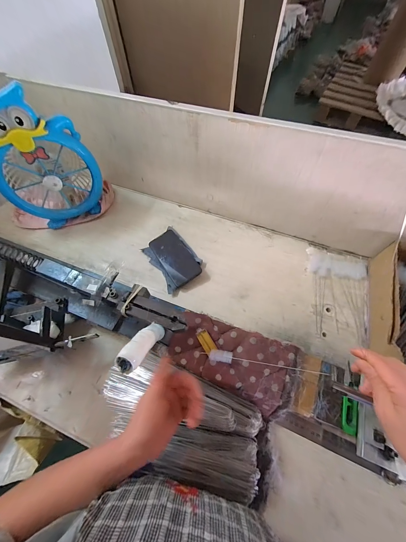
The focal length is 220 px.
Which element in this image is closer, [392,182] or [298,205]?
[392,182]

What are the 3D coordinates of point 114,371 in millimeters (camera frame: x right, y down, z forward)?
(-191, 216, 467)

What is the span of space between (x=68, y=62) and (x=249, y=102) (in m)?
1.736

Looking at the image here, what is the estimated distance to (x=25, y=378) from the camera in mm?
464

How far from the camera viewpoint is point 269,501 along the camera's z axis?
0.358 metres

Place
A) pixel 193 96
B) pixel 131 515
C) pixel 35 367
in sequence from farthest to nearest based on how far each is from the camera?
pixel 193 96
pixel 35 367
pixel 131 515

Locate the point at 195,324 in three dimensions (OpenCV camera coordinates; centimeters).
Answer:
(-1.5, 10.9, 44.4)

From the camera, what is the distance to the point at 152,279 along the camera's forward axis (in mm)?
563

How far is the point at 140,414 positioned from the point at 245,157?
1.662 feet

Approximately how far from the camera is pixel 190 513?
0.237 m

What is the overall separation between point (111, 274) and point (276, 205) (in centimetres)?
43.2

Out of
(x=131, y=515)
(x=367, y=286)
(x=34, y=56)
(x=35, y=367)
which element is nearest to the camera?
(x=131, y=515)

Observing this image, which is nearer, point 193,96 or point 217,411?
point 217,411

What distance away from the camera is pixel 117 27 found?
1.102 meters

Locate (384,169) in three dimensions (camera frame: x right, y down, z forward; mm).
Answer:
(340, -189, 404)

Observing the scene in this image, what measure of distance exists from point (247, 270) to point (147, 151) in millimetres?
418

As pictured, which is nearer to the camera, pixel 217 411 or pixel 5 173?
pixel 217 411

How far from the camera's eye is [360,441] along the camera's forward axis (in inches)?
13.45

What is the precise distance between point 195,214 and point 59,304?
42.5cm

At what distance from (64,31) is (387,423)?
4.167 ft

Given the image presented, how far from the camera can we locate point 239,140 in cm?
44.9

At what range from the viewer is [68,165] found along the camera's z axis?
630 mm

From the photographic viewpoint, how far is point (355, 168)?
16.44 inches
